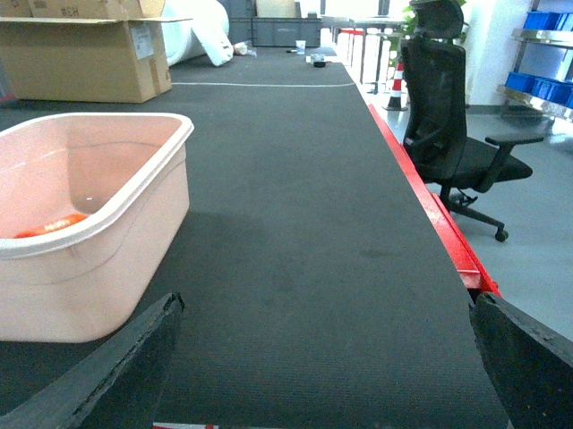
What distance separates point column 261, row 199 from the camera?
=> approximately 620 mm
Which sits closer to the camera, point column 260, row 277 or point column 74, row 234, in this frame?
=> point column 74, row 234
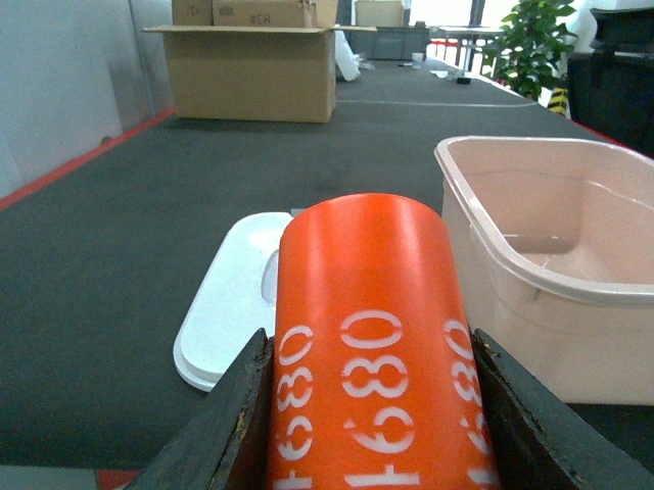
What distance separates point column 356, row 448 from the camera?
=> approximately 67 mm
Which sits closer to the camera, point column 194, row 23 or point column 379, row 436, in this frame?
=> point column 379, row 436
